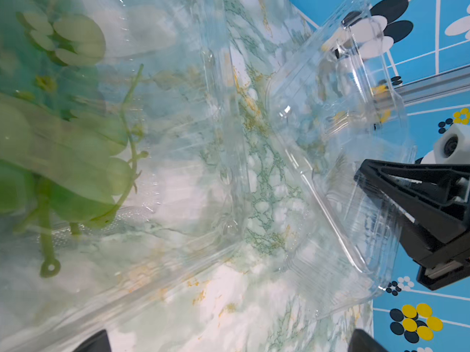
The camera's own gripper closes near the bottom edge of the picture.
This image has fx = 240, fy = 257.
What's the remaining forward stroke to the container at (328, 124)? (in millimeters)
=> The container at (328, 124) lies ahead of the gripper tips, along the gripper axis, by 352 millimeters.
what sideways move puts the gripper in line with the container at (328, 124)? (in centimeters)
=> Seen from the wrist camera, the container at (328, 124) is offset from the fingertips by 16.9 centimeters to the right.
